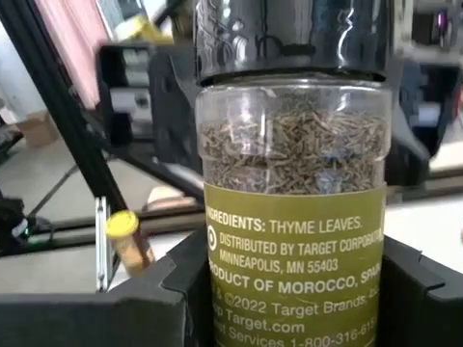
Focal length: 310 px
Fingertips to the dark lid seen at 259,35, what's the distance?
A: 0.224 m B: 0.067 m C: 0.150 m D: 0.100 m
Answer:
B: 0.067 m
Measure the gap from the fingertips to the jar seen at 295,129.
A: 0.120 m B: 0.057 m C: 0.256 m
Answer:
B: 0.057 m
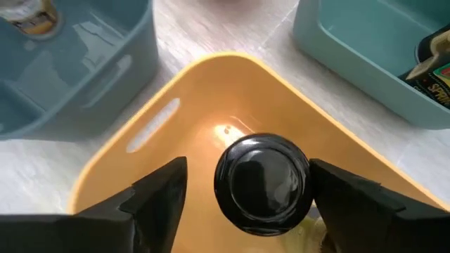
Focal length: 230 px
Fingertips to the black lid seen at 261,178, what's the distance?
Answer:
0.013 m.
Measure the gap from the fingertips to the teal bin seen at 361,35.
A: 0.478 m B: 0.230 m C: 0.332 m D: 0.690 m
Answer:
B: 0.230 m
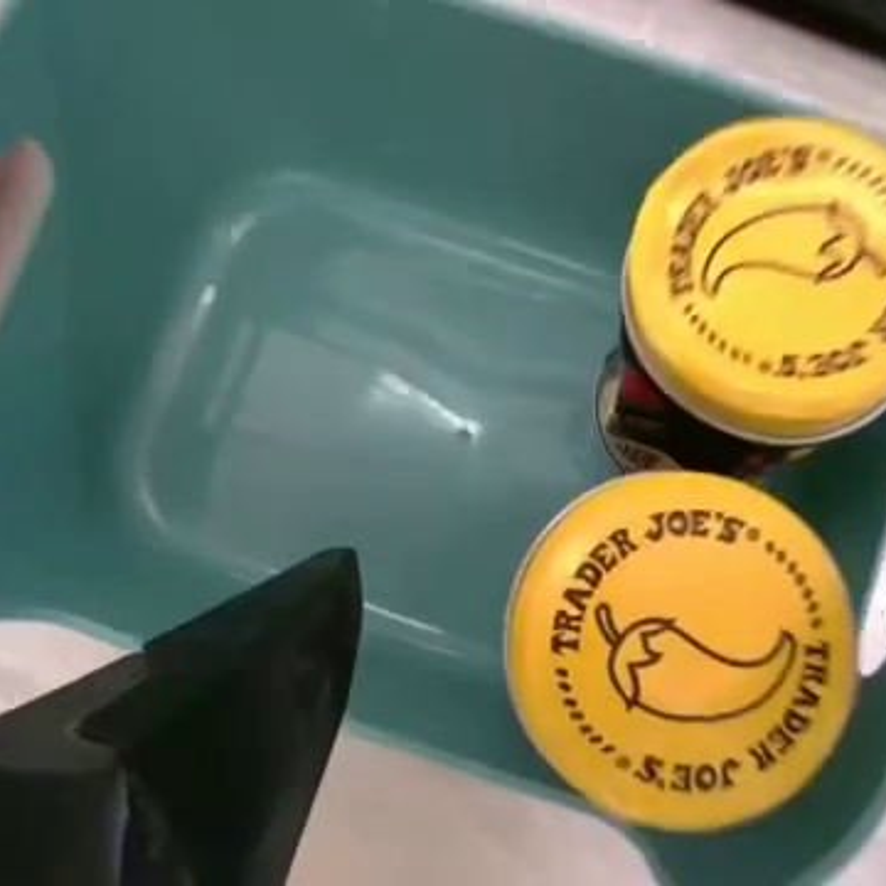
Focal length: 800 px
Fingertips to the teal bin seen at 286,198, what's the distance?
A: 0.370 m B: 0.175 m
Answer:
B: 0.175 m
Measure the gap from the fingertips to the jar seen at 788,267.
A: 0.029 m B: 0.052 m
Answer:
B: 0.052 m
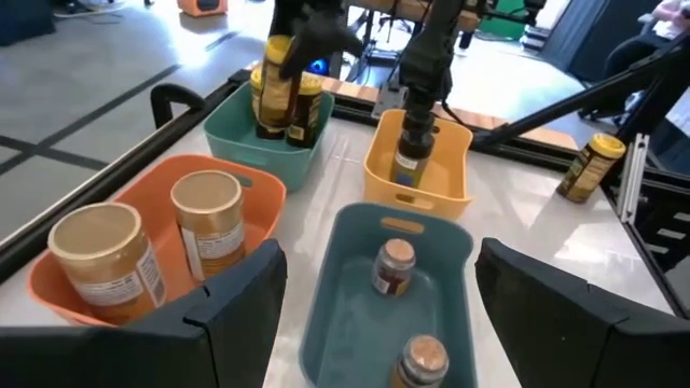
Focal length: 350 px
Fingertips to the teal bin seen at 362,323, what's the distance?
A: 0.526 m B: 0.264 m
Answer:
B: 0.264 m
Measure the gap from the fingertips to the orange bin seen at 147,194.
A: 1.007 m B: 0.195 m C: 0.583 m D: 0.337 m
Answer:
D: 0.337 m
